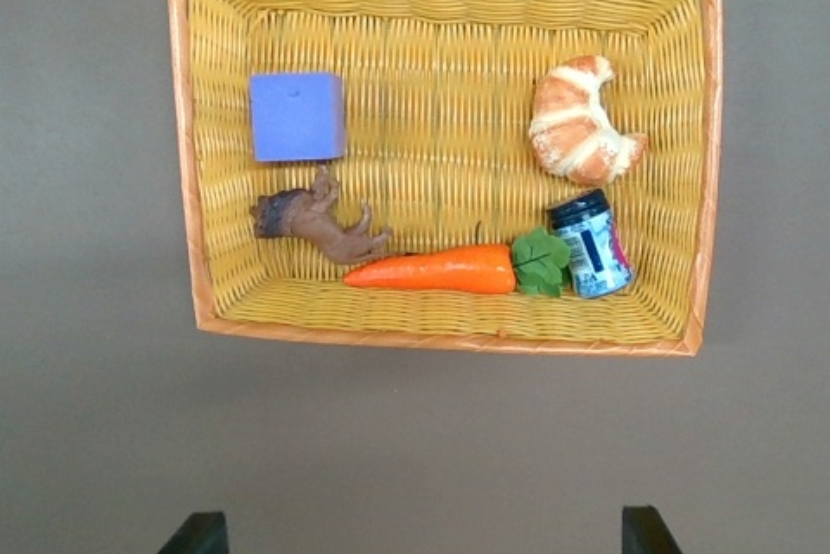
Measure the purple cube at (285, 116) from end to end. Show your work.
Physical span: about 6.6 cm
Opposite edges: (251, 116), (343, 116)
Apparent span = 343 - 251 = 92 px
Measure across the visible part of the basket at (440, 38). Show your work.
Physical span: about 39.3 cm
Opposite edges: (180, 142), (717, 158)
Apparent span = sqrt((717 - 180)^2 + (158 - 142)^2) = 537 px
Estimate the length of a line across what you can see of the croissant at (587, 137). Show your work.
Physical span: about 9.5 cm
Opposite edges: (552, 69), (609, 180)
Apparent span = sqrt((609 - 552)^2 + (180 - 69)^2) = 125 px
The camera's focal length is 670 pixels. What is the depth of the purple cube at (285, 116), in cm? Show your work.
Depth = focal length * physical span / apparent span = 670 * 6.6 / 92 = 48.1 cm
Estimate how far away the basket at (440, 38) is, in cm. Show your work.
Depth = focal length * physical span / apparent span = 670 * 39.3 / 537 = 49.0 cm
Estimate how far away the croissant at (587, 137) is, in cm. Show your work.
Depth = focal length * physical span / apparent span = 670 * 9.5 / 125 = 50.9 cm
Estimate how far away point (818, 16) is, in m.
0.527
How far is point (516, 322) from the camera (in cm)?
53.1
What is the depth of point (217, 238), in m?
0.517
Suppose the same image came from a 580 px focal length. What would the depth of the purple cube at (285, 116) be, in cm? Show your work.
Depth = focal length * physical span / apparent span = 580 * 6.6 / 92 = 41.6 cm
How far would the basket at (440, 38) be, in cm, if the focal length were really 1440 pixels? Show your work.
Depth = focal length * physical span / apparent span = 1440 * 39.3 / 537 = 105.4 cm
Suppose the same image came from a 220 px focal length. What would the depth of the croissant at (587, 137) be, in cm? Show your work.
Depth = focal length * physical span / apparent span = 220 * 9.5 / 125 = 16.7 cm
